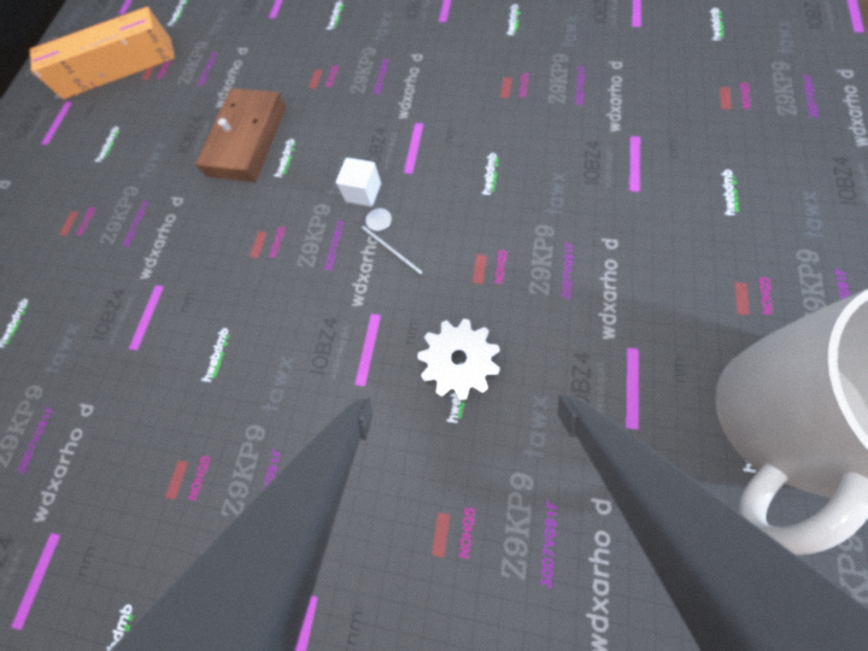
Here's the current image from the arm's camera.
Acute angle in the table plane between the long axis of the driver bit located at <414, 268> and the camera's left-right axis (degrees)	42°
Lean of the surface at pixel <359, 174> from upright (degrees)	90°
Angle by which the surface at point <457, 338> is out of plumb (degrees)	90°
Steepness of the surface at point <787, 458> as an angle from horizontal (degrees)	86°
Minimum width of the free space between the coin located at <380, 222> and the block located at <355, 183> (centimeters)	0.5 cm
